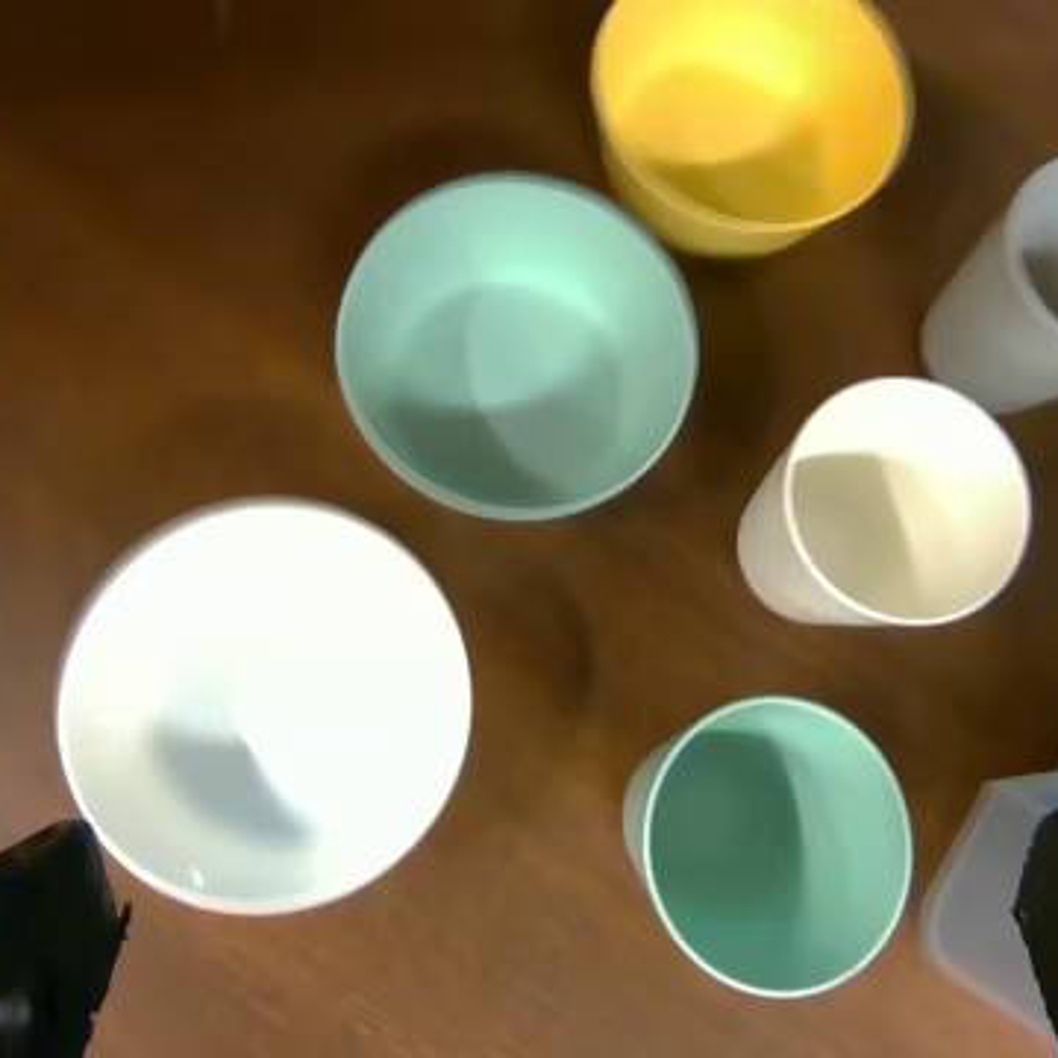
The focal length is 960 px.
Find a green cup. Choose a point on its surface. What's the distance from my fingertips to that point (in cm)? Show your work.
Where the fingertips would meet: pixel (570, 869), depth ≈ 9.5 cm
Green cup: pixel (512, 342), depth ≈ 36.6 cm
Ahead = object depth - fingertip depth = 36.6 - 9.5 = 27.1 cm
Right of the fingertips ≈ -2.5 cm
Down from the fingertips ≈ -10.6 cm
Total distance = √(ahead² + right² + down²) = √(27.1² + (-2.5)² + (-10.6)²) = 29.2 cm
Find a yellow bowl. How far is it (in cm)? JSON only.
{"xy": [756, 98], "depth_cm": 40.3}
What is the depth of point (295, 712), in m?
0.327
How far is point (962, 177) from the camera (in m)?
0.415
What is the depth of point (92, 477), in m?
0.337
